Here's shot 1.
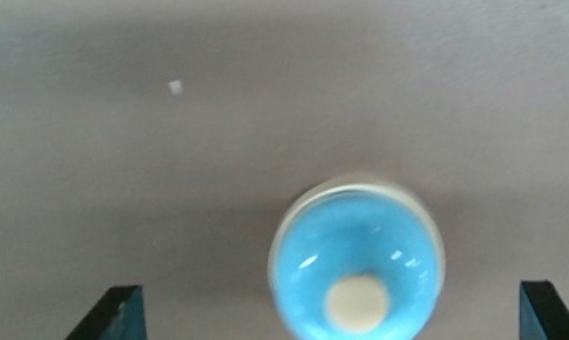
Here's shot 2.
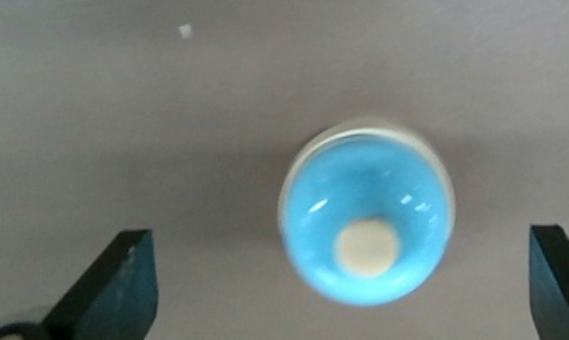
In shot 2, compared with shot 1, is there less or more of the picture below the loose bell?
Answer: more
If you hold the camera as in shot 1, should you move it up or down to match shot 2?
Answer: down
